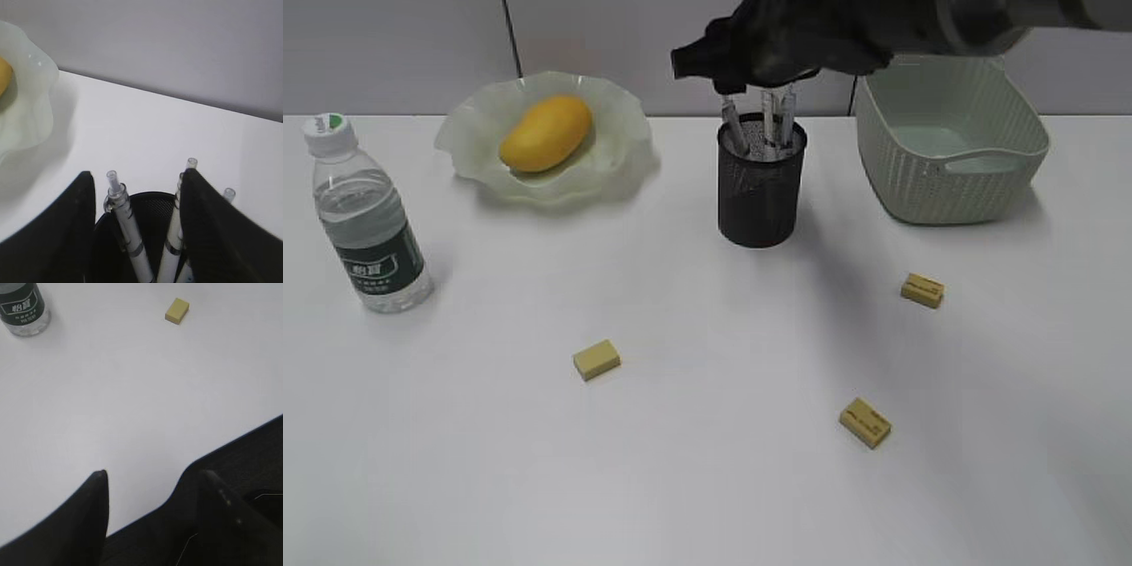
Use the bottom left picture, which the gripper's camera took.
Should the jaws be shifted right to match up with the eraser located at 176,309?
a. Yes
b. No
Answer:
a. Yes
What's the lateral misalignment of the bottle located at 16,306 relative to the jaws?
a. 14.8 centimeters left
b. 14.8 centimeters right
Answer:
a. 14.8 centimeters left
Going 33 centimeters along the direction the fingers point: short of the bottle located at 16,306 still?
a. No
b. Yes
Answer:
a. No
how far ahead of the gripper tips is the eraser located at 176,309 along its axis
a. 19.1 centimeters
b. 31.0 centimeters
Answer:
b. 31.0 centimeters
